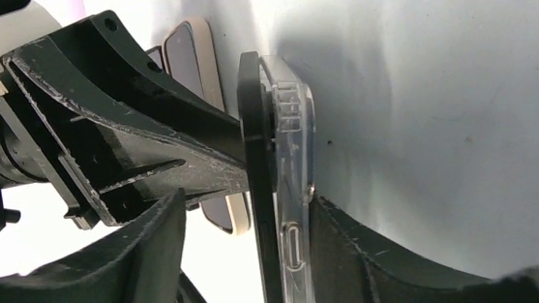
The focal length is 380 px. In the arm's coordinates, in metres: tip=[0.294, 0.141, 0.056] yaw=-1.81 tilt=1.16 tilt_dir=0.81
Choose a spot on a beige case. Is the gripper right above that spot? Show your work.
Beige case: at (201, 34)
Going straight down, the gripper lands at: (327, 173)
Gap right in the picture ≈ -0.118 m
Gap up in the picture ≈ 0.048 m
Picture right, in the arm's axes = (cos(yaw), sin(yaw)) = (cos(-1.81), sin(-1.81)) = (-0.237, -0.972)
Picture up, in the arm's axes = (-sin(yaw), cos(yaw)) = (0.972, -0.237)
Move = gap right × picture right + gap up × picture up = -0.118 × (-0.237, -0.972) + 0.048 × (0.972, -0.237) = (0.075, 0.103) m
New position = tip + move = (0.294, 0.141) + (0.075, 0.103) = (0.369, 0.244) m
Distance to move = √(0.075² + 0.103²) = 0.127 m
Lined up (within 0.02 m)? 0.127 ≥ 0.02, so no
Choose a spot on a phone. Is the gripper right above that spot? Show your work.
Phone: at (187, 57)
Going straight down, the gripper lands at: (327, 173)
Gap right in the picture ≈ -0.131 m
Gap up in the picture ≈ 0.032 m
Picture right, in the arm's axes = (cos(yaw), sin(yaw)) = (cos(-1.81), sin(-1.81)) = (-0.237, -0.972)
Picture up, in the arm's axes = (-sin(yaw), cos(yaw)) = (0.972, -0.237)
Move = gap right × picture right + gap up × picture up = -0.131 × (-0.237, -0.972) + 0.032 × (0.972, -0.237) = (0.062, 0.120) m
New position = tip + move = (0.294, 0.141) + (0.062, 0.120) = (0.356, 0.261) m
Distance to move = √(0.062² + 0.120²) = 0.135 m
Lined up (within 0.02 m)? 0.135 ≥ 0.02, so no
